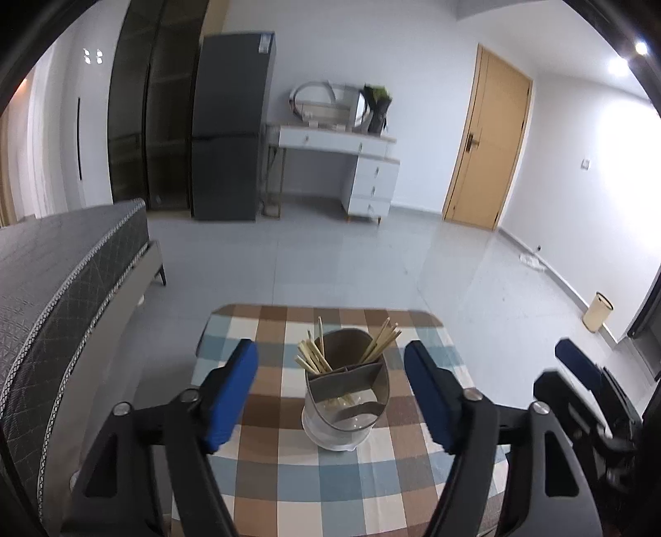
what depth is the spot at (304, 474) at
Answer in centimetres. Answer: 30.1 centimetres
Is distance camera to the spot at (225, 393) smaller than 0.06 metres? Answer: no
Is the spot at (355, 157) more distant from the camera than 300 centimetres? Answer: no
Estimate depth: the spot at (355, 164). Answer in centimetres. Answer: 172.8 centimetres
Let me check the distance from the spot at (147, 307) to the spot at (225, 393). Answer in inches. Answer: 46.4 inches
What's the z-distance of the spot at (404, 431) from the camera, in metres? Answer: 0.380 metres
